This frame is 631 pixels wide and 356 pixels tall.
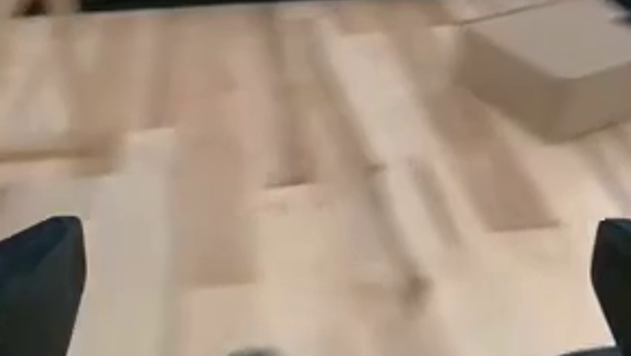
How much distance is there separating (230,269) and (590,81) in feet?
0.887

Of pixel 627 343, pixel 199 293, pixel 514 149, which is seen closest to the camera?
pixel 627 343

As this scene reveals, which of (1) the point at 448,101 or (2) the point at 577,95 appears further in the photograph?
(1) the point at 448,101

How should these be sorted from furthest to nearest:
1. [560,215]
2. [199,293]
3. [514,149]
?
[514,149] > [560,215] > [199,293]

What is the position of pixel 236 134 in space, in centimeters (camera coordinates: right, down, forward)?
(-5.9, -3.2, 51.6)

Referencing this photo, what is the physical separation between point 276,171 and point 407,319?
0.488 feet

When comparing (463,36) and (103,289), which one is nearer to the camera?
(103,289)

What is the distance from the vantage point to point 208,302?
15.05 inches

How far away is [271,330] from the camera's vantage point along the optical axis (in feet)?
1.200

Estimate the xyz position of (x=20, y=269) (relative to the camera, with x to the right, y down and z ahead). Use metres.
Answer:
(-0.036, 0.011, 0.083)

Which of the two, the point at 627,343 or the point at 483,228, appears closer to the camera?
the point at 627,343

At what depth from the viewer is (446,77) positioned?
1.901 ft

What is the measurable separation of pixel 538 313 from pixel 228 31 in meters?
0.400

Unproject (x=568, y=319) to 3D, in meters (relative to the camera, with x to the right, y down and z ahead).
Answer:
(0.128, 0.072, 0.375)

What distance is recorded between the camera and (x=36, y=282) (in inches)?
3.42

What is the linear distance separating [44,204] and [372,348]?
0.763 ft

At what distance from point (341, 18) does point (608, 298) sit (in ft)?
1.944

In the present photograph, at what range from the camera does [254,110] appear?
1.776 feet

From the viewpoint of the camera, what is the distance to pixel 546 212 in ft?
1.455

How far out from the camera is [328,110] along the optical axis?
540mm

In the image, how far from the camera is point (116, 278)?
1.298ft

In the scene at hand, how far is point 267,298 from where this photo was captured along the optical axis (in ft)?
1.260

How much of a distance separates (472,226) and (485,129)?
0.109m
